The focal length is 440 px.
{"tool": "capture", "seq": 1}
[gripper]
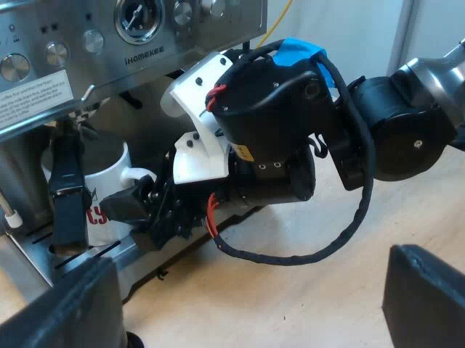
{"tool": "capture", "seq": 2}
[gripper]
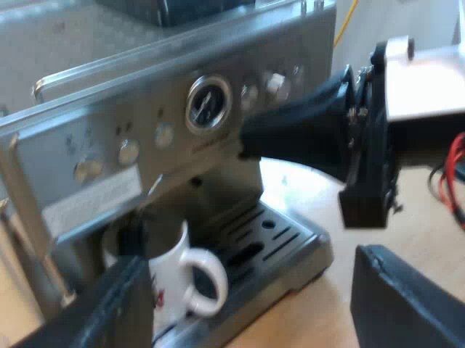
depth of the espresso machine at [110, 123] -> 28.8 cm.
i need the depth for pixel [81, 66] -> 28.8 cm.
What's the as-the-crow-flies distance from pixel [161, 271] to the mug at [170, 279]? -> 1.8 cm.
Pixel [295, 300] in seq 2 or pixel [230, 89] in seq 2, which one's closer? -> Pixel [230, 89] in seq 2.
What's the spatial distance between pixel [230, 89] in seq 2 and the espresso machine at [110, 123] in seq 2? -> 10.4 cm.
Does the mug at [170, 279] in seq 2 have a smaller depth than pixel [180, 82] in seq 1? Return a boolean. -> False
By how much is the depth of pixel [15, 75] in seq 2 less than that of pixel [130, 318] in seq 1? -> 16.1 cm.
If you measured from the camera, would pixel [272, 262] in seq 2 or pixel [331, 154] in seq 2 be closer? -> Pixel [331, 154] in seq 2.
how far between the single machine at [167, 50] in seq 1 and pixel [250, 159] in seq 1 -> 13.9 cm.
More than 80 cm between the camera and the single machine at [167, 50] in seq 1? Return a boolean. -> False
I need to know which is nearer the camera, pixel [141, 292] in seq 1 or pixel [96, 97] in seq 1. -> Pixel [96, 97] in seq 1.
